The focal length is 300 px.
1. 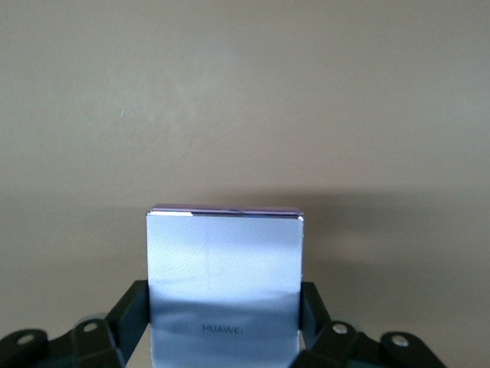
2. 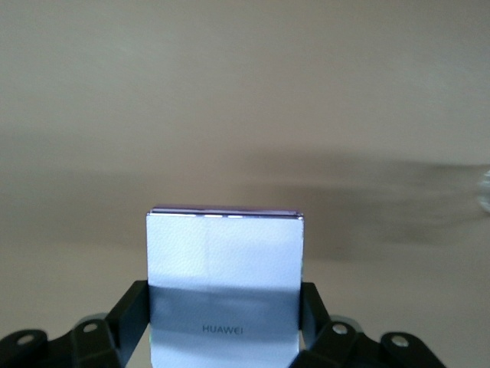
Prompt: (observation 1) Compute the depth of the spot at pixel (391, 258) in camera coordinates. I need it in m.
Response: 0.22 meters

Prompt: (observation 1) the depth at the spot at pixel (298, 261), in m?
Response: 0.13 meters

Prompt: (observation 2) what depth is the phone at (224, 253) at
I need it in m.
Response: 0.14 meters

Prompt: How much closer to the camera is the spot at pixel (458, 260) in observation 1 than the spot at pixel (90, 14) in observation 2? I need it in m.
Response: 0.09 meters

